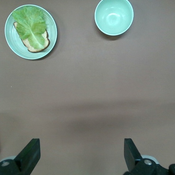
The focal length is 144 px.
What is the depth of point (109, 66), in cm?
57.3
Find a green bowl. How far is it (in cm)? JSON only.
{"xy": [114, 15], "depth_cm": 54.0}
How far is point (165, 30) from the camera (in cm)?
55.1
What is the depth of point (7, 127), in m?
0.62
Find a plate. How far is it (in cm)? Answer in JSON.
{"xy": [51, 42], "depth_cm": 55.7}
